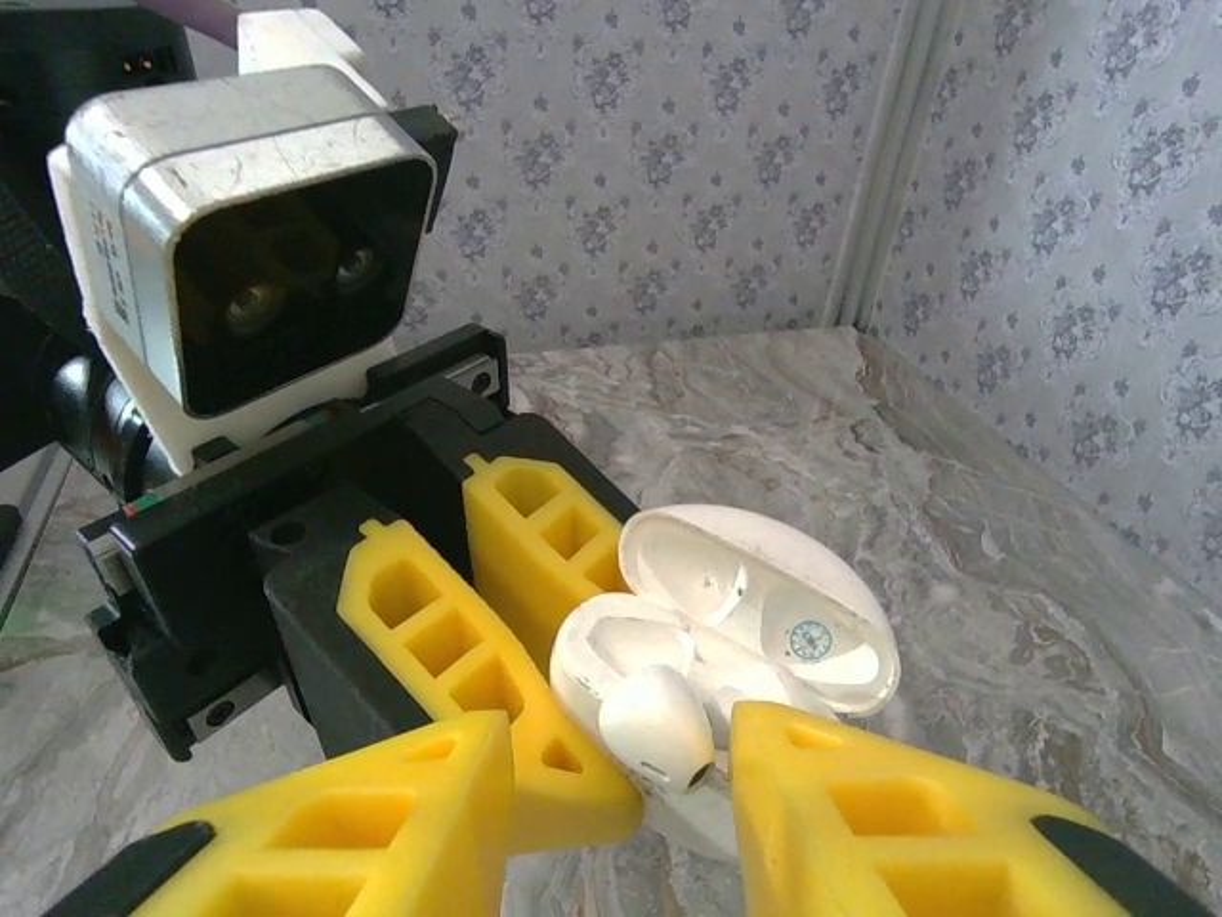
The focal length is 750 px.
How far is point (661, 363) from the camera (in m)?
0.702
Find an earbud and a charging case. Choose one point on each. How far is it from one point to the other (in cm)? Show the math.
Earbud: pixel (655, 726), depth ≈ 10.0 cm
Charging case: pixel (739, 602), depth ≈ 11.8 cm
Offset across the image ≈ 2.0 cm
Depth offset = 11.8 - 10.0 = 1.8 cm
Straight-line distance = √(offset across the image² + depth offset²) = √(2.0² + 1.8²) = 2.7 cm
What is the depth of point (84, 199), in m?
0.095
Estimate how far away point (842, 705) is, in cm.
11.2
